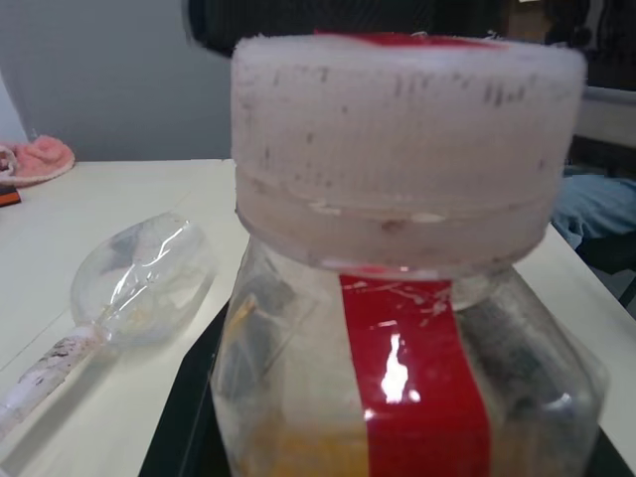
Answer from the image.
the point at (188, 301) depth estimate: 0.291 m
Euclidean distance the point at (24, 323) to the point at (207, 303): 0.143 m
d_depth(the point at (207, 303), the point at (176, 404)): 0.242 m
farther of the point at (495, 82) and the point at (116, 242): the point at (116, 242)
